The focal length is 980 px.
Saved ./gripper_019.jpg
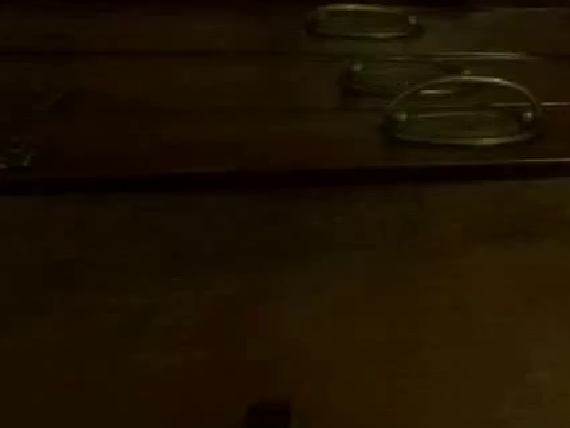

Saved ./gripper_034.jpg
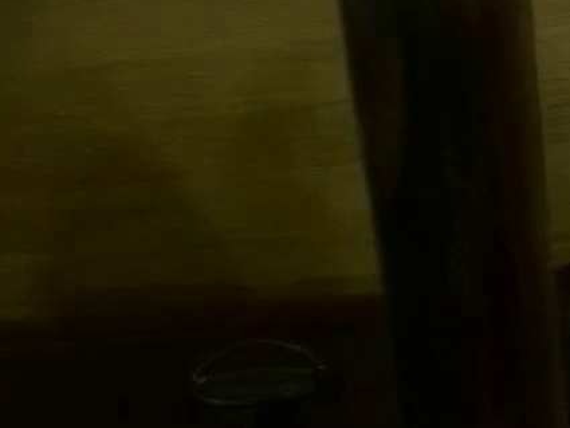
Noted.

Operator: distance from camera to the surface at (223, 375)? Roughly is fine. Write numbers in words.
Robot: seventy-four centimetres
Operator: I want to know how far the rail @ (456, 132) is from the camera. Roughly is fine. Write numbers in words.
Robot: twelve centimetres
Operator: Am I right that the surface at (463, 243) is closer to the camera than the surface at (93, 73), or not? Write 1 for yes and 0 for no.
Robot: 1
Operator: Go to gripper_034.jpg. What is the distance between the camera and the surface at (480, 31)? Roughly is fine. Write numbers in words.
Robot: eleven centimetres
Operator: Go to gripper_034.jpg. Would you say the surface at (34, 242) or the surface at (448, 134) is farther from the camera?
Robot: the surface at (34, 242)
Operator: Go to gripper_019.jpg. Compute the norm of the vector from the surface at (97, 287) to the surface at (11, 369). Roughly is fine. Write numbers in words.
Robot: five centimetres
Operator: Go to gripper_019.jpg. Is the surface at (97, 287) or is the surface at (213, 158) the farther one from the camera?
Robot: the surface at (213, 158)
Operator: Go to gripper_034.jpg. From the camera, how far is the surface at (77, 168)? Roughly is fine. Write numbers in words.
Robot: one hundred centimetres
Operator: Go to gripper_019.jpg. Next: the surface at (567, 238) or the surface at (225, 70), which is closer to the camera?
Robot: the surface at (567, 238)
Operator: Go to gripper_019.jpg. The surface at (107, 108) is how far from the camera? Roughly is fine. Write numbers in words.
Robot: sixty-four centimetres
